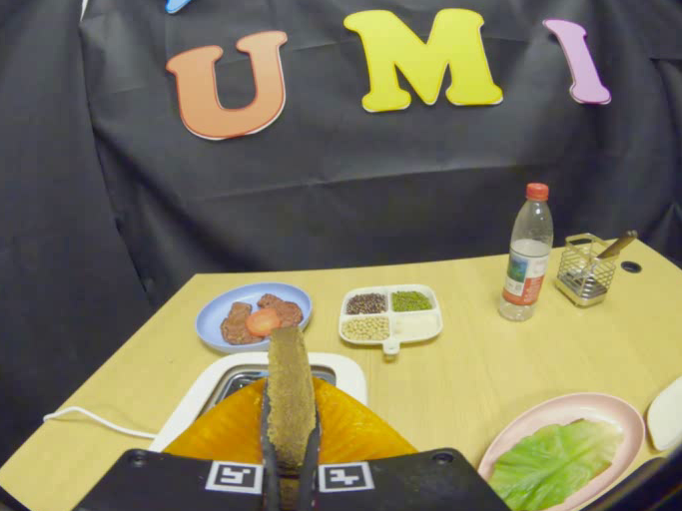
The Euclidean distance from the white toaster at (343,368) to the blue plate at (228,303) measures 45 cm.
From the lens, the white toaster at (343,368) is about 22 cm away.
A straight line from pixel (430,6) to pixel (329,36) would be 30 cm long.
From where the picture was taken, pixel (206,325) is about 53 cm away.
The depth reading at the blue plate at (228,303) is 61 cm.
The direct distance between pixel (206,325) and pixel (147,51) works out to 84 cm.
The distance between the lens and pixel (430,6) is 55 cm.
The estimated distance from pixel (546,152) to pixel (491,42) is 37 cm.
